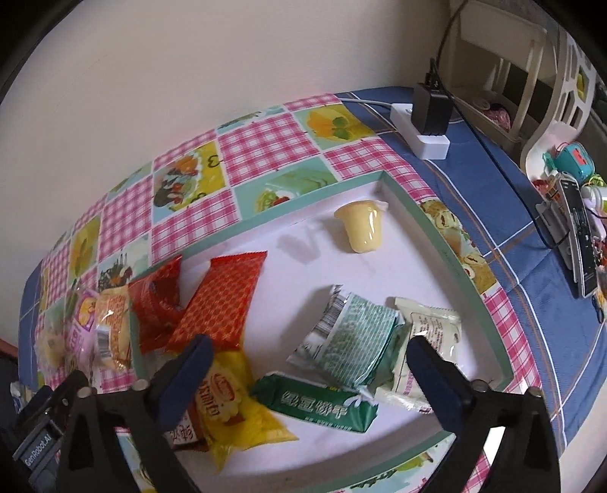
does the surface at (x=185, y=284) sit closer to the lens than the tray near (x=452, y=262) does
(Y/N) N
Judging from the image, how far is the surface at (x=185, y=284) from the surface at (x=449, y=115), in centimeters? 36.4
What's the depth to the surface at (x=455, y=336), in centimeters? 14.9
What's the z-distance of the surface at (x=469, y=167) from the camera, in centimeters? 24.5
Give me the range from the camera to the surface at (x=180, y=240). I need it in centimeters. 24.5
